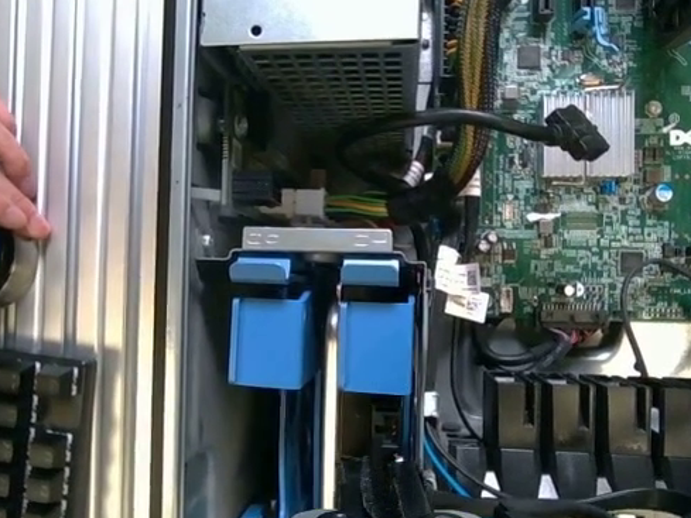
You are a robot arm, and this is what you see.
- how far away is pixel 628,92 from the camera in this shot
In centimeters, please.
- 28.1 cm
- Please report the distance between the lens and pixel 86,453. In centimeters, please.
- 32.6 cm
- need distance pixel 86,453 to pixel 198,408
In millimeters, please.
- 200 mm
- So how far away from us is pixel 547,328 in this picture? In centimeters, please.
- 28.5 cm
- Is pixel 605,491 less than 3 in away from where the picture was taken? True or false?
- false
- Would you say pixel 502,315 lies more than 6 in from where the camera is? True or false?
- true
